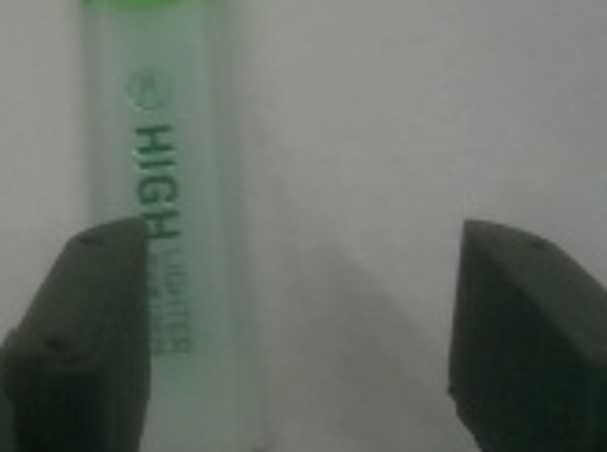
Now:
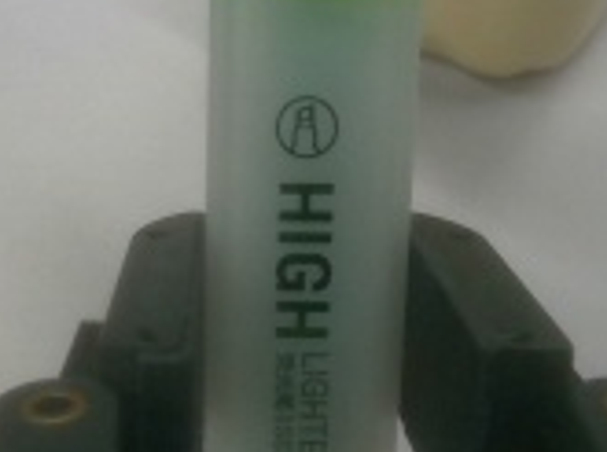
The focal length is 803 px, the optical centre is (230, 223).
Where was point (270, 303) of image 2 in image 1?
moved
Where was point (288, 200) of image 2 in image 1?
moved
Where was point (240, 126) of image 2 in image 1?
moved
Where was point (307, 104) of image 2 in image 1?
moved
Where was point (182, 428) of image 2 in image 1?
on the gripper
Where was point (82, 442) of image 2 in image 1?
on the gripper
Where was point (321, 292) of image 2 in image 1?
moved
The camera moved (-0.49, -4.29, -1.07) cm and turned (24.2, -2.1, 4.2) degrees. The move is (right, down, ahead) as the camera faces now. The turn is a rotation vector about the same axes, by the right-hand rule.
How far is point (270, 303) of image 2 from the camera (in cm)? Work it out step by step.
In image 1: it moved, so can't triangulate
Estimated depth ≈ 8.7 cm
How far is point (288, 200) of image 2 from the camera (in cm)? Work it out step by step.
In image 1: it moved, so can't triangulate
Estimated depth ≈ 8.5 cm
